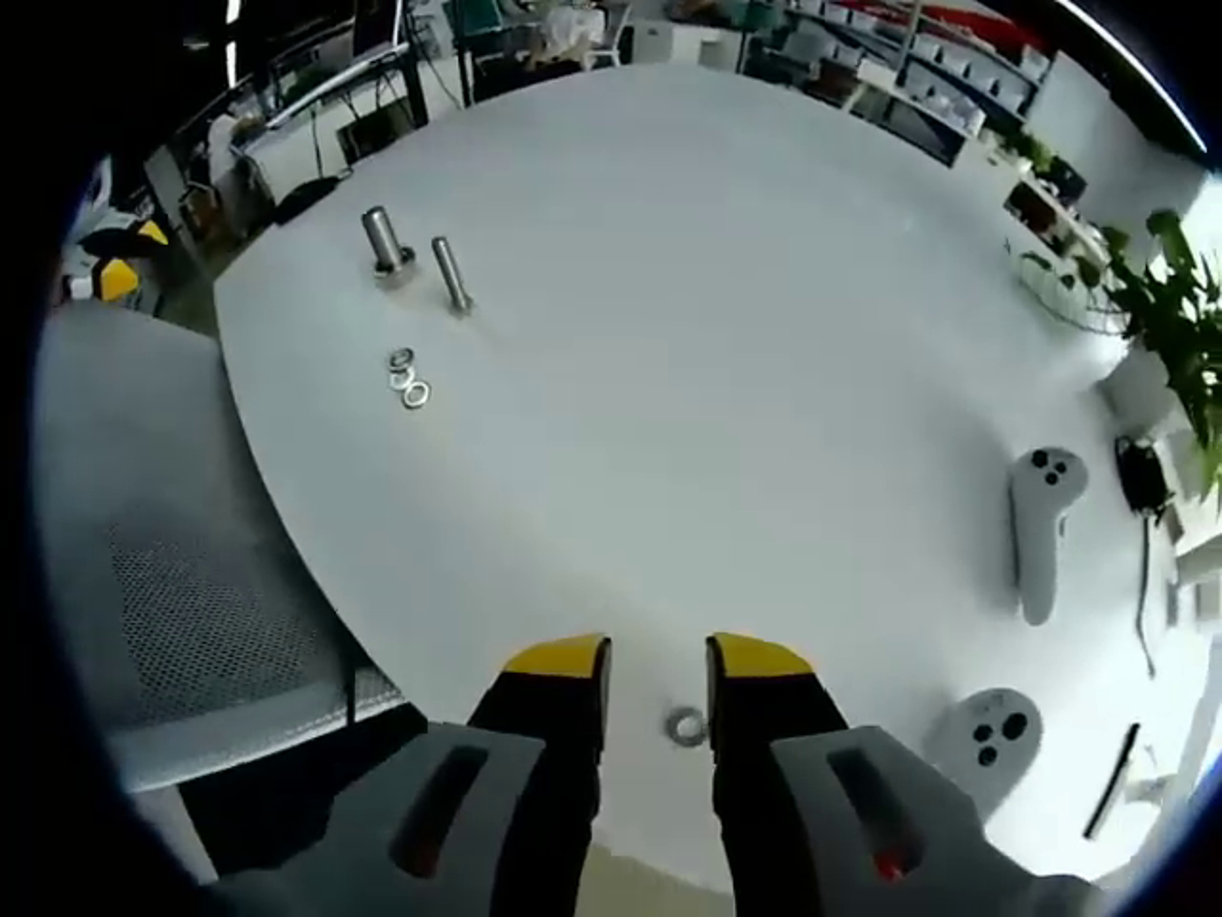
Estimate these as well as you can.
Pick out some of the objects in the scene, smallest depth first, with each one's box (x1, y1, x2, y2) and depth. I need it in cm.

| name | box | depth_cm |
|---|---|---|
| metal nut | [663, 705, 708, 749] | 14.5 |
| metal nut | [401, 380, 432, 411] | 20.7 |
| silver metal bolt | [432, 237, 475, 315] | 22.7 |
| silver metal bolt | [361, 206, 407, 275] | 22.7 |

